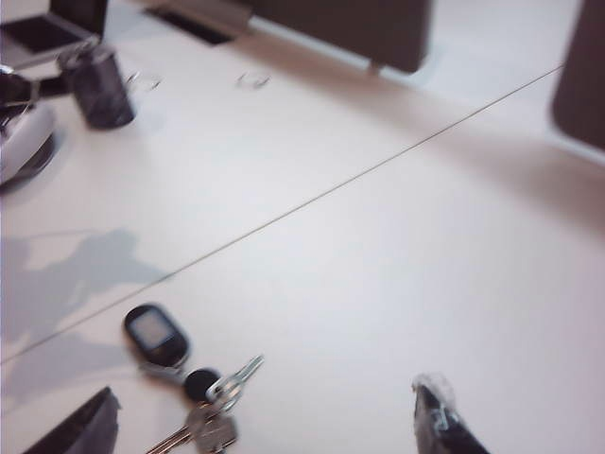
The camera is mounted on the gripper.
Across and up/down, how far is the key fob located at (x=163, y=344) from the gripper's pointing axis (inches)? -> 4.2 in to the left / 6.8 in down.
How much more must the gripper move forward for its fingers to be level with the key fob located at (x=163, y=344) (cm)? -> Roughly 17.4 cm.
